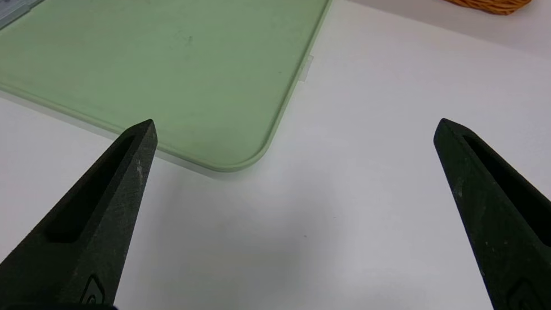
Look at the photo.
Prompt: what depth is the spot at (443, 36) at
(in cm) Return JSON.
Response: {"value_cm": 35.0}

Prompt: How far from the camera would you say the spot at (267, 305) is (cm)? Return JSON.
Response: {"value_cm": 23.7}

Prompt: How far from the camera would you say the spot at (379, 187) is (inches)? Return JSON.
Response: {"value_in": 11.0}

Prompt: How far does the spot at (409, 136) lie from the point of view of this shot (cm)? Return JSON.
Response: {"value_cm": 29.9}

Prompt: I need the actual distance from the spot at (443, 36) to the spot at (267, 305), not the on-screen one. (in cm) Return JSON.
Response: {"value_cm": 28.9}

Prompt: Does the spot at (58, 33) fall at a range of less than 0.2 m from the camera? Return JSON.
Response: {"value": false}

